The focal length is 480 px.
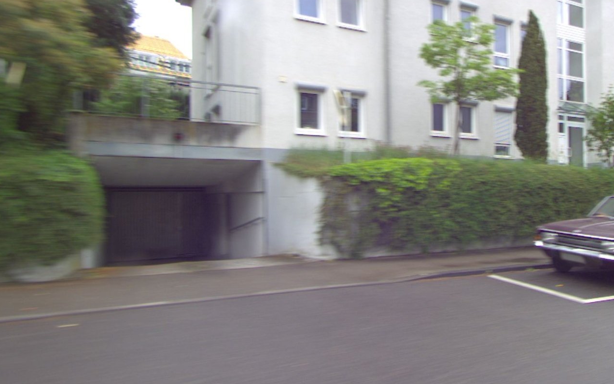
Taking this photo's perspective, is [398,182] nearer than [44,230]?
No

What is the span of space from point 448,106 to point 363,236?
6394 mm

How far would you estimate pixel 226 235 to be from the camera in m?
16.9

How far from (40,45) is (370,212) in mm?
5913

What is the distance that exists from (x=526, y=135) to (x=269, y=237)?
7.40m

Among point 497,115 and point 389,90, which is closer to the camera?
point 389,90

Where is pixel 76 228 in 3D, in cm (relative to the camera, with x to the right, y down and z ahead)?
(-335, 52, 754)

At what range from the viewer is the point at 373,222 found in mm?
9015

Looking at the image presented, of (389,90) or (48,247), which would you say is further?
(389,90)

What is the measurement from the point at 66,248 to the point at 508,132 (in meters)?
12.8

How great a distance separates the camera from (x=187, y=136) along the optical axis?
1130 cm

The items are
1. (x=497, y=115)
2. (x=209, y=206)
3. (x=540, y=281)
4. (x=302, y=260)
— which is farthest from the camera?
(x=209, y=206)

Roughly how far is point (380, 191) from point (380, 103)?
4374mm

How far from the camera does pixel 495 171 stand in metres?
9.95

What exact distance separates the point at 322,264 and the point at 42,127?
5412mm

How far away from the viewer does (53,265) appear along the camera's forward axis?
7.44 metres

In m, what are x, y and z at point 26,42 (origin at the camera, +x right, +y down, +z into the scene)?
(-4.11, -2.13, 7.68)

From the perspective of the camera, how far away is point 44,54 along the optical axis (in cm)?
775

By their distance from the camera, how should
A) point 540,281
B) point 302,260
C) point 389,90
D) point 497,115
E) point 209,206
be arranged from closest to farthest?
point 540,281 < point 302,260 < point 389,90 < point 497,115 < point 209,206

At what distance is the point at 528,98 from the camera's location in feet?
40.2

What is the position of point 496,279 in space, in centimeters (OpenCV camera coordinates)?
(298, 132, 714)

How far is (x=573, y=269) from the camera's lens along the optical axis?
24.6ft

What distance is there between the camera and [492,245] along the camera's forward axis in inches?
403
